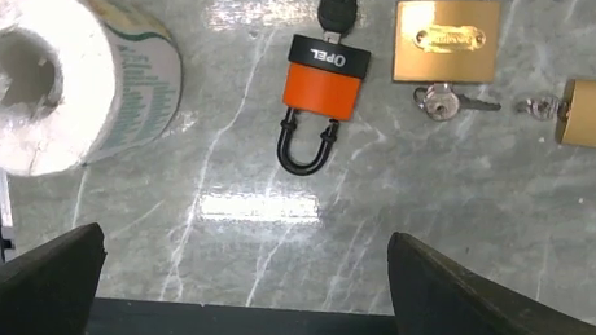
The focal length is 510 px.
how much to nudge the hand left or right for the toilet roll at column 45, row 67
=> Left 10.3 centimetres
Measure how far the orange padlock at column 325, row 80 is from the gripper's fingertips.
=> 16.8 centimetres
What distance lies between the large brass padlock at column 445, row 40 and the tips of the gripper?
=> 20.2 centimetres
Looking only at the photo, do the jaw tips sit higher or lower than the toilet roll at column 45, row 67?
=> Lower
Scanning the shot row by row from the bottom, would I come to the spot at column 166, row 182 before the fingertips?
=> No
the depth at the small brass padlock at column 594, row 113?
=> 28.2 centimetres
